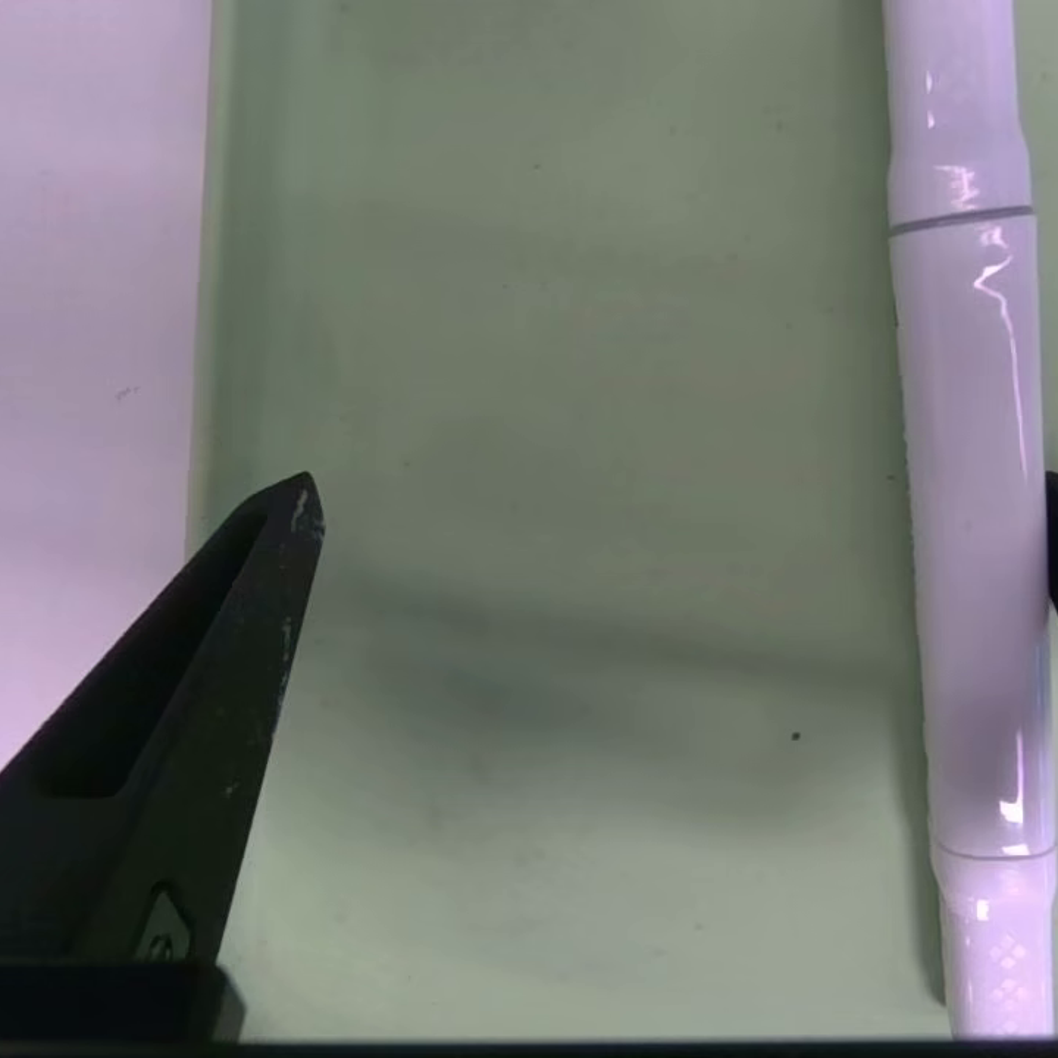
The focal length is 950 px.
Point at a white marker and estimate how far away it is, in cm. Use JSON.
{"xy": [958, 149], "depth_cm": 9.9}
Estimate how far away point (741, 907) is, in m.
0.130
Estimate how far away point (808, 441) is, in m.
0.111
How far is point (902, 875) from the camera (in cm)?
12.5
